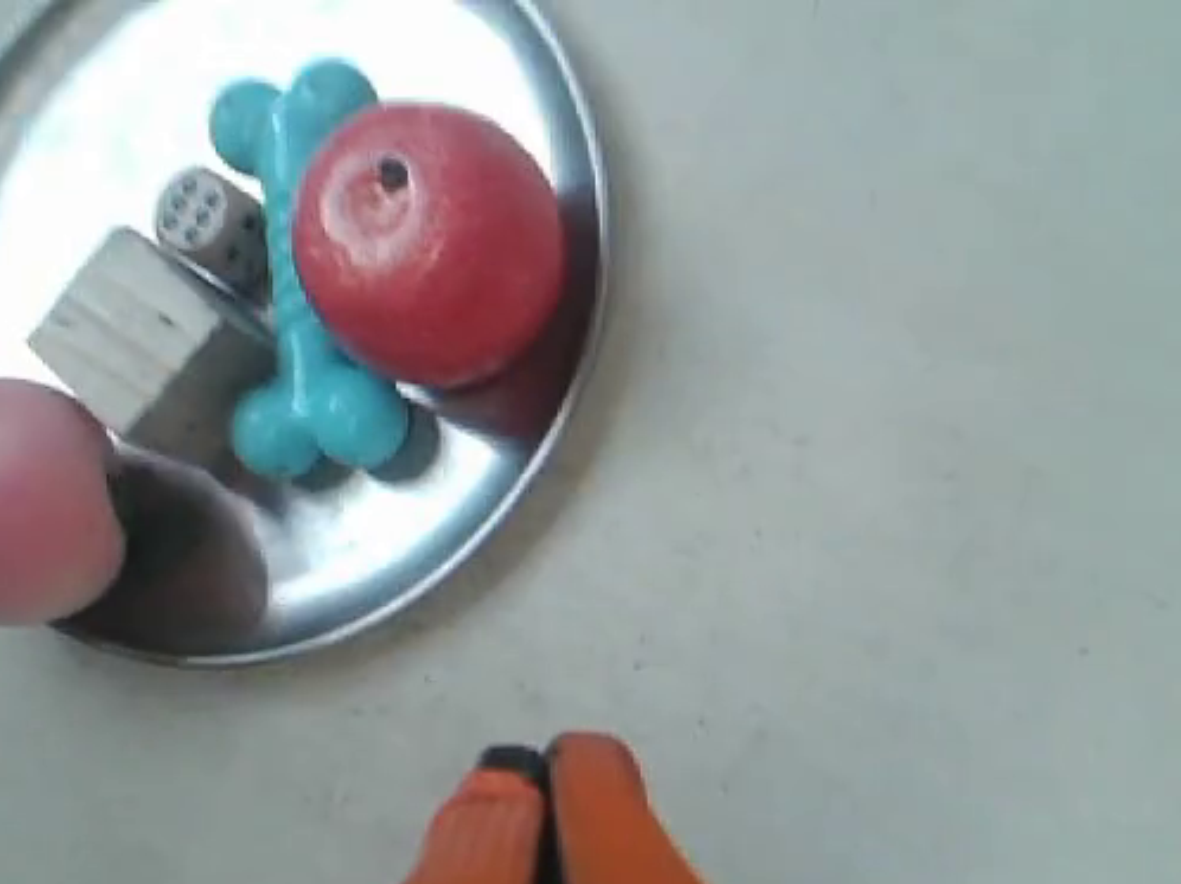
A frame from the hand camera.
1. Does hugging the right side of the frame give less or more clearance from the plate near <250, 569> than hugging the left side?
More.
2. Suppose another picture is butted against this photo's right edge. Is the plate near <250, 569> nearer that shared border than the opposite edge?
No.
